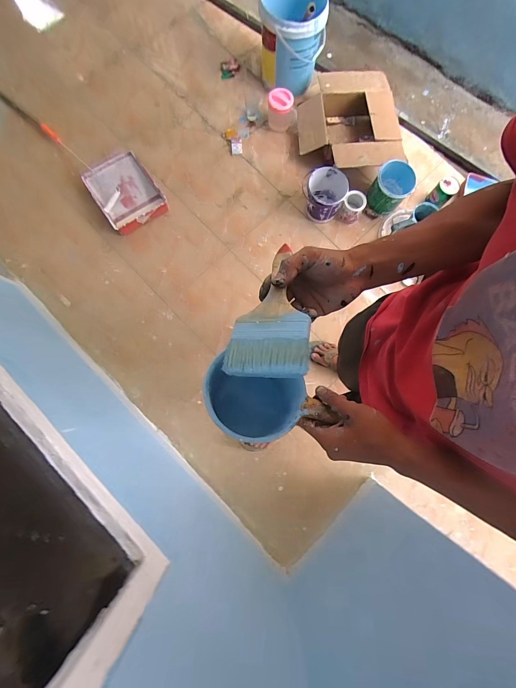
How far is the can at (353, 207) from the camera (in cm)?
147.2
